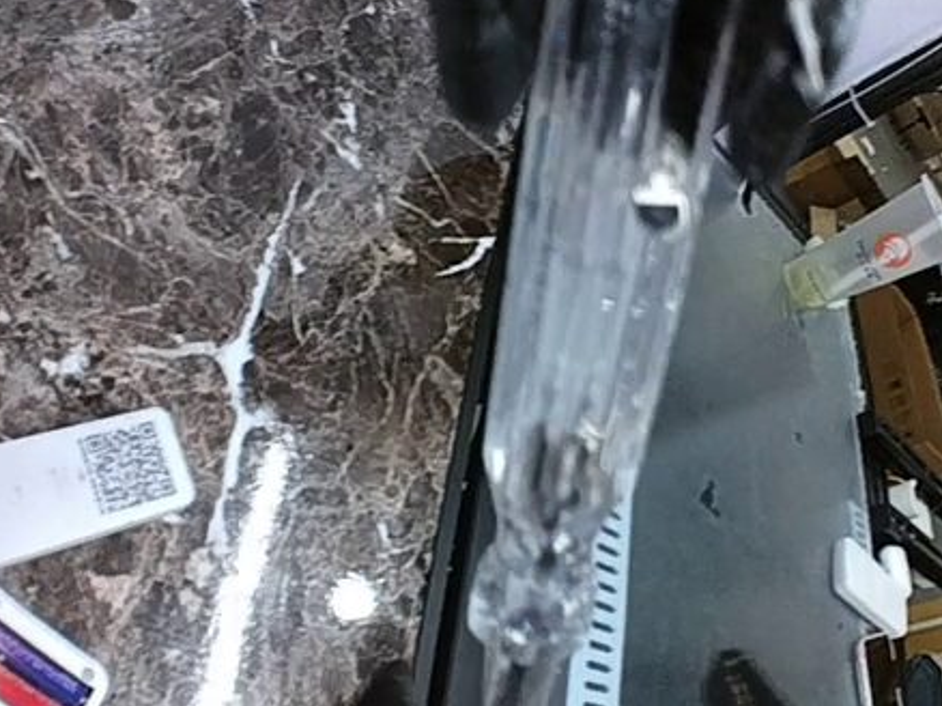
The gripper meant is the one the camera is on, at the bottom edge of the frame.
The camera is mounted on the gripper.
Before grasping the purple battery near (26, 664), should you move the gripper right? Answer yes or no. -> no
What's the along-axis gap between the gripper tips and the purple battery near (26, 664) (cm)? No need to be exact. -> 4
